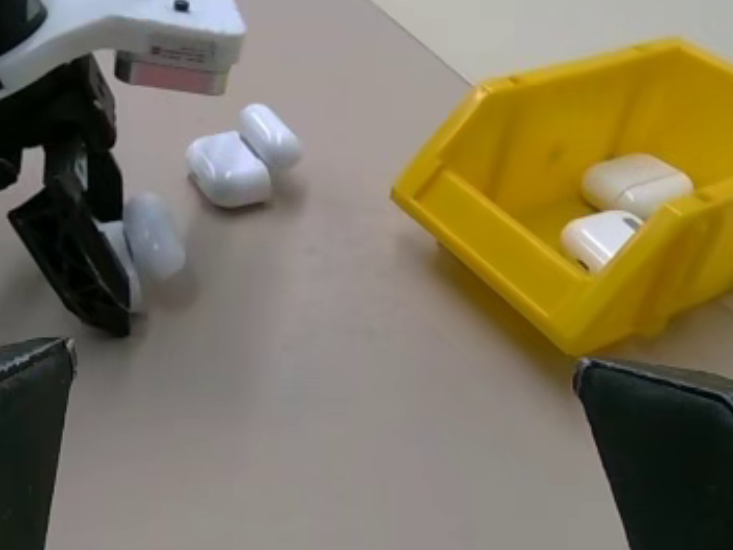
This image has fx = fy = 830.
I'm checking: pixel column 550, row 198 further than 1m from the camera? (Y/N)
N
